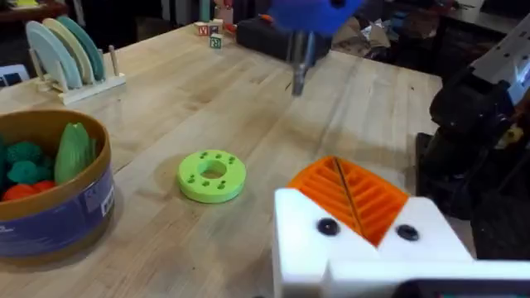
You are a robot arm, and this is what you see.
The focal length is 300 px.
grip width for the lime-green disc = 8.5 cm.
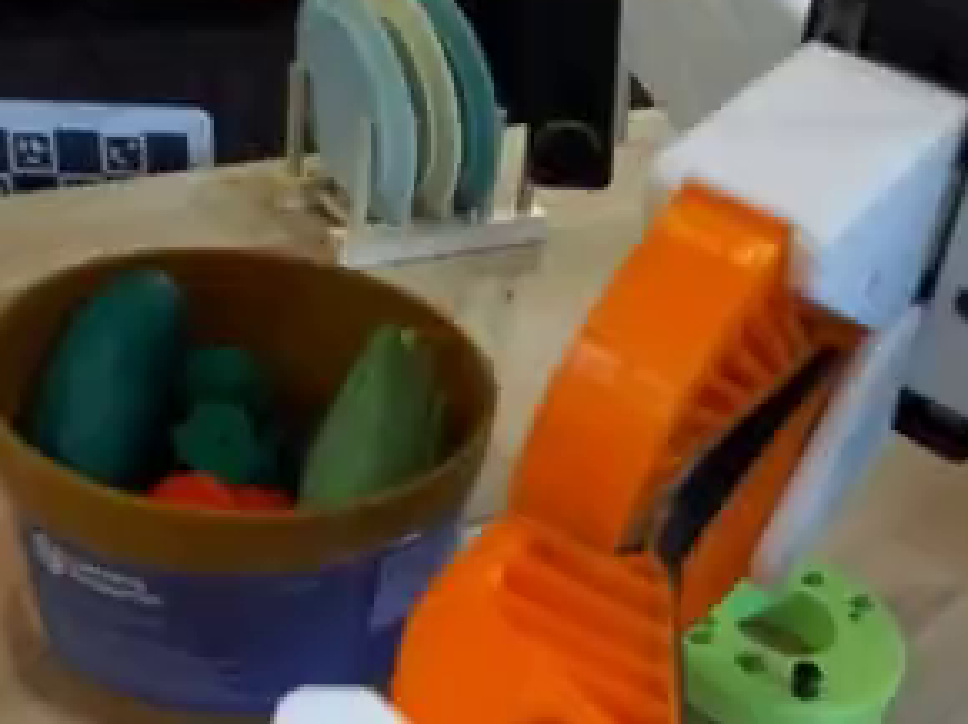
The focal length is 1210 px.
grip width for the bucket = 11.3 cm.
